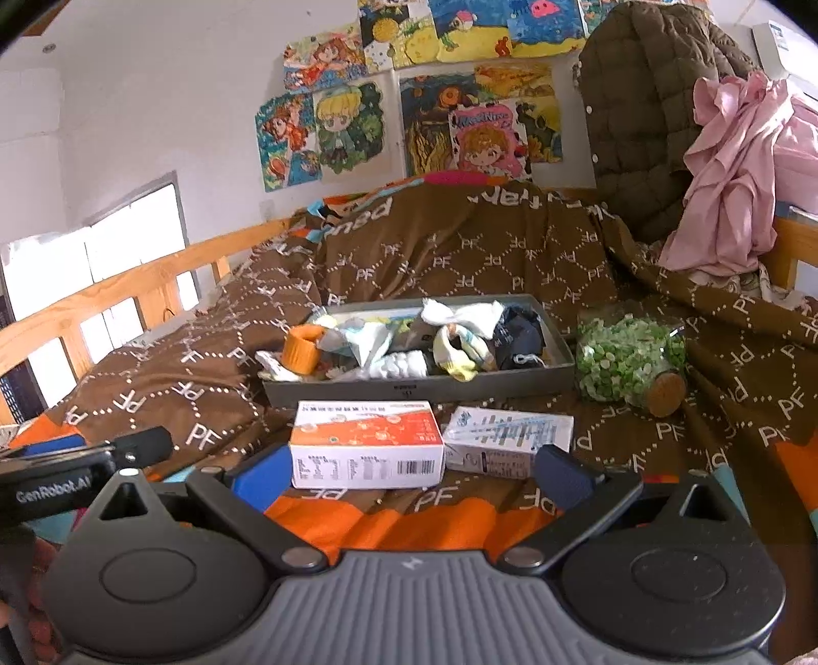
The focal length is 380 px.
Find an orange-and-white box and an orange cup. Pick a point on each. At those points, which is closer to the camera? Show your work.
Orange-and-white box: at (365, 443), depth ≈ 29.9 cm
Orange cup: at (302, 349), depth ≈ 41.5 cm
Comparison: 29.9 < 41.5
Closer to the camera: orange-and-white box
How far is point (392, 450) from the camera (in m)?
0.30
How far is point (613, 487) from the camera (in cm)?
7.6
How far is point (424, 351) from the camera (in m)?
0.42
